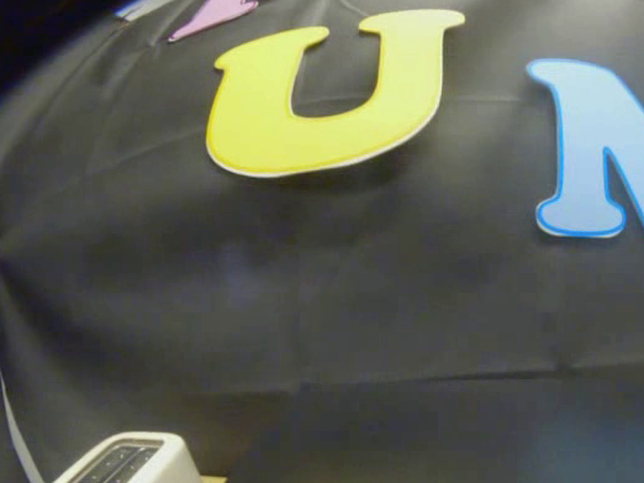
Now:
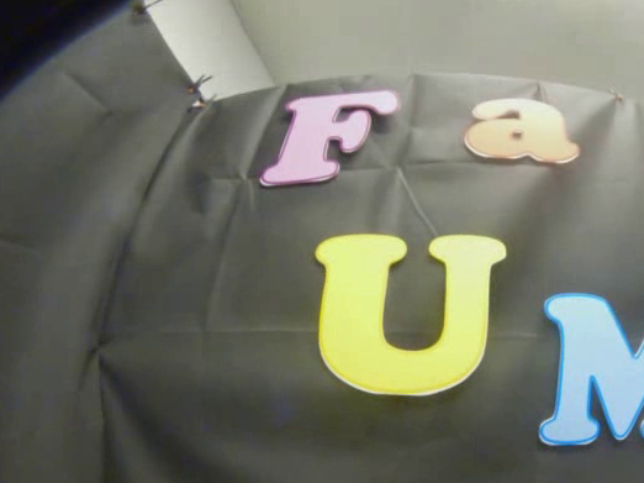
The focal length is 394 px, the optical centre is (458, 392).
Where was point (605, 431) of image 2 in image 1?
[633, 222]
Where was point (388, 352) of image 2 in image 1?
[296, 125]
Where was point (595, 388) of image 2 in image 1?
[613, 164]
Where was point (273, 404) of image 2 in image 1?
[153, 233]
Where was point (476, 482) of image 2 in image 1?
[444, 299]
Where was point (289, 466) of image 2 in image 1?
[177, 313]
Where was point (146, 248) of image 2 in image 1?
[45, 131]
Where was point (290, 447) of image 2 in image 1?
[176, 286]
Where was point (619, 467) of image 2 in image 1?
out of view
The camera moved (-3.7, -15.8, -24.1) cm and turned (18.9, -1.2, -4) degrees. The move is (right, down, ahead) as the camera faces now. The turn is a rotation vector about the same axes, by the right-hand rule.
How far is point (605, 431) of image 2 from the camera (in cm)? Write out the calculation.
In image 1: (633, 222)
Lens distortion: too large to triangulate
Depth: about 71.0 cm
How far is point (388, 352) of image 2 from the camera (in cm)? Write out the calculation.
In image 1: (296, 125)
Lens distortion: too large to triangulate
Depth: about 68.0 cm
